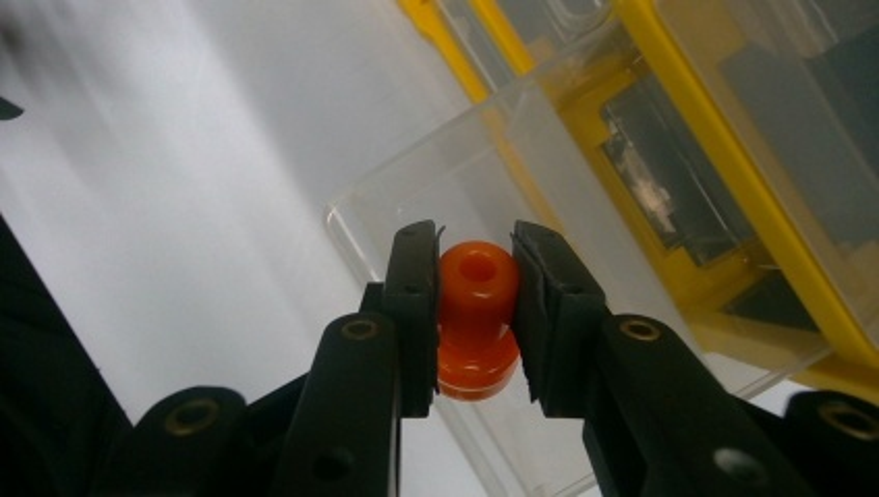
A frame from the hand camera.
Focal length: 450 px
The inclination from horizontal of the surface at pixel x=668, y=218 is 18°.
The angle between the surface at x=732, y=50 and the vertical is 87°.
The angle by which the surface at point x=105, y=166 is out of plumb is 90°.
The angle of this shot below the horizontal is 89°.
